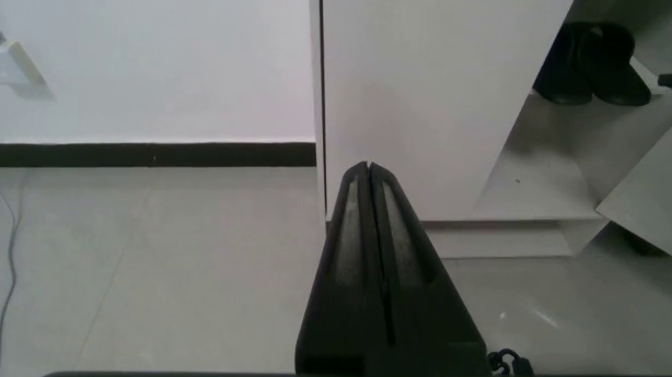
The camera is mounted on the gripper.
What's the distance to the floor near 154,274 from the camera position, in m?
The camera is 0.584 m from the floor near 154,274.
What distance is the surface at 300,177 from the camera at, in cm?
Estimated at 70.2 cm.
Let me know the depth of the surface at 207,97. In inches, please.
The camera is 24.1 in from the surface at 207,97.
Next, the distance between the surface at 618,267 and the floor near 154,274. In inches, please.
About 31.8 in.
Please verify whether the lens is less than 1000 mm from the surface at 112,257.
Yep
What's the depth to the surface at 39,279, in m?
The depth is 0.579 m.
